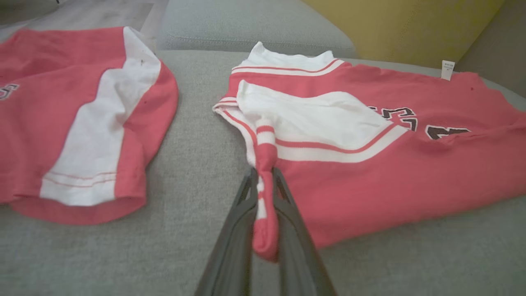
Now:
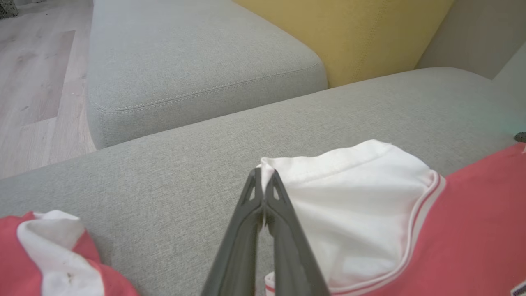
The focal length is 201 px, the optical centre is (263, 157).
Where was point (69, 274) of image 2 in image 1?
[142, 61]
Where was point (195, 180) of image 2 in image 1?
[226, 63]
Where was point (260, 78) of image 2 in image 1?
[296, 44]
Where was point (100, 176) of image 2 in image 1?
[165, 51]
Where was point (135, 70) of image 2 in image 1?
[201, 16]
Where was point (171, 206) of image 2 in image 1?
[207, 68]
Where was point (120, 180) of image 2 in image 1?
[177, 55]
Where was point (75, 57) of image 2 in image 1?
[149, 23]
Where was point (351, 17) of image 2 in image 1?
[388, 11]
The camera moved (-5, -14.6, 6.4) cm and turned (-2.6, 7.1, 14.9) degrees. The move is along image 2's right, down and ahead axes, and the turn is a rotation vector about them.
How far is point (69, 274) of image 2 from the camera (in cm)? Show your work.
Match in image 1: (142, 61)
Lens distortion: too large to triangulate
Depth by eye ≈ 11.9 cm
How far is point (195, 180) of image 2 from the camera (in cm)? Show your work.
Match in image 1: (226, 63)
Lens distortion: small
Corrected for the turn = (226, 63) rotated by (2.6, -7.1, -14.9) degrees = (173, 65)
Parallax in y = 65 - 180 = -115 px
Pixels from centre = 65 - 157 = -92 px
Depth = (focal length * move down - pixels from centre * move ahead) / parallax = (201 * (-14.6) - (-92) * 6.4) / (-115) = (-2934.6 - (-588.8)) / (-115) = -2345.8 / (-115) = 20.4 cm
